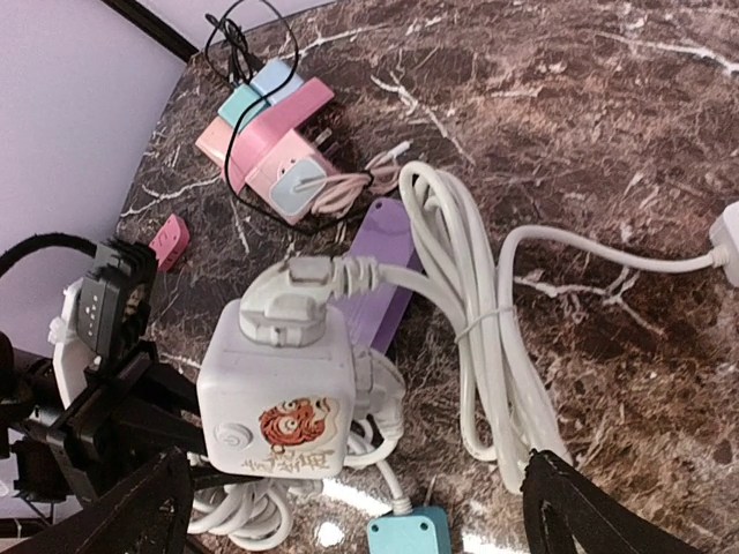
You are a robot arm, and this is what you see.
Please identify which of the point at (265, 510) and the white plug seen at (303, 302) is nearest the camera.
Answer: the white plug seen at (303, 302)
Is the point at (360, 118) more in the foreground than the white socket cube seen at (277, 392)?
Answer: no
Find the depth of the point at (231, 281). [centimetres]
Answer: 40 cm
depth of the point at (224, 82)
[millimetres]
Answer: 540 mm
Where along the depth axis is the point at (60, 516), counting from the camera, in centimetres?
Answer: 49 cm
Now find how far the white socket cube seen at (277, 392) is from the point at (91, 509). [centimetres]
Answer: 8 cm
